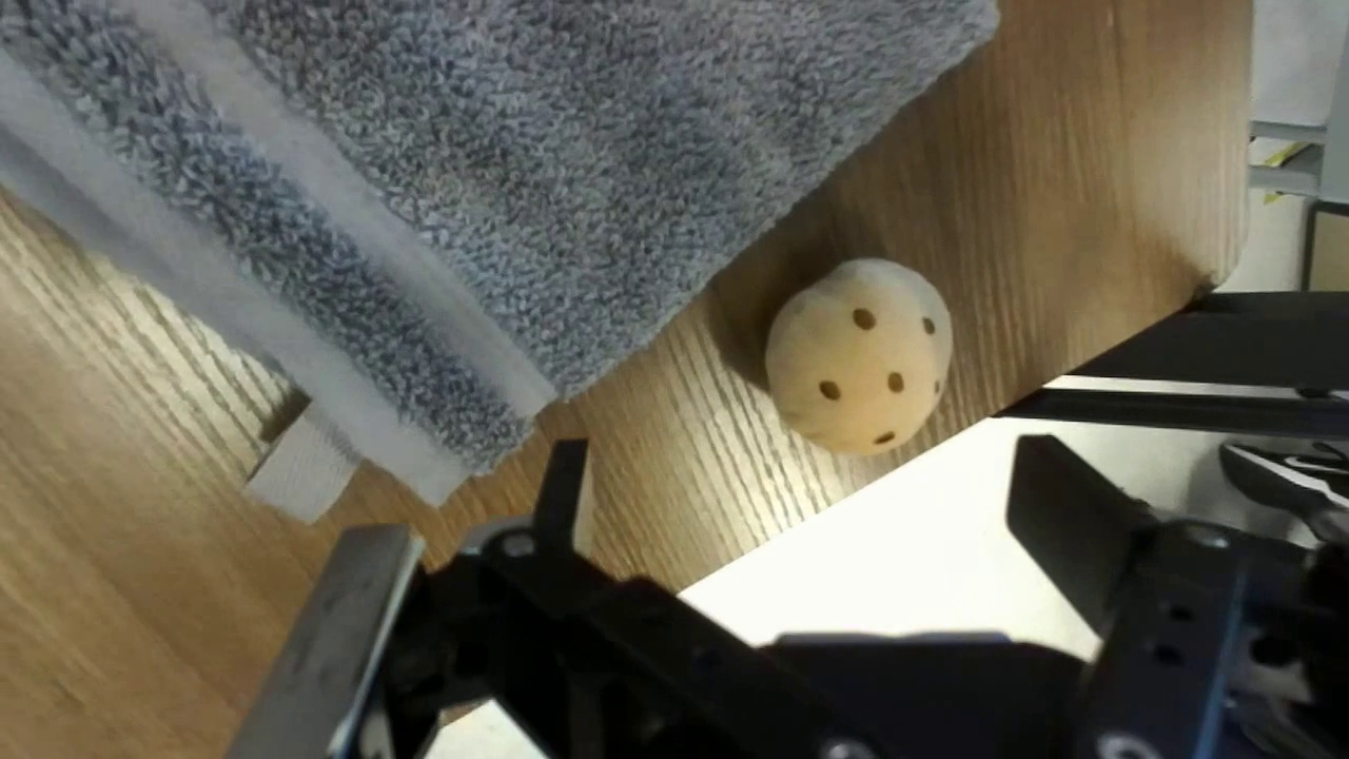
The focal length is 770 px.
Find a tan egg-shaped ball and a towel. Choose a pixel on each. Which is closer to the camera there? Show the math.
Tan egg-shaped ball: pixel (859, 338), depth ~ 19.0 cm
Towel: pixel (433, 188), depth ~ 15.4 cm
Compare the depths: 15.4 < 19.0
Closer: towel
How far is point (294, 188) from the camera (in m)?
0.145
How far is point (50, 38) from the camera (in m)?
0.132
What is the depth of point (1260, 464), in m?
1.542
